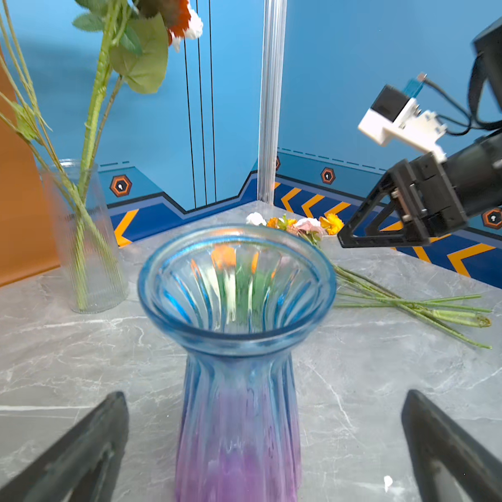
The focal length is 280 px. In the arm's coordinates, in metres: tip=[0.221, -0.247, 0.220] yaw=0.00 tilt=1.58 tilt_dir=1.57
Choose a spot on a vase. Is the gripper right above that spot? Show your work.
Vase: at (88, 252)
Spot straight below the gripper: below the picture
Gap right in the picture: about -0.244 m
Gap up in the picture: about 0.306 m
Picture right, in the arm's axes = (cos(yaw), sin(yaw)) = (cos(0.00), sin(0.00)) = (1.000, 0.000)
Picture up, in the arm's axes = (-sin(yaw), cos(yaw)) = (0.000, 1.000)
Move = gap right * picture right + gap up * picture up = -0.244 * (1.000, 0.000) + 0.306 * (0.000, 1.000) = (-0.244, 0.306) m
Target = tip + move = (0.221, -0.247) + (-0.244, 0.306) = (-0.023, 0.059) m
Distance to move = sqrt((-0.244)^2 + 0.306^2) = 0.391 m
Lined up (within 0.02 m)? 0.391 >= 0.02, so no
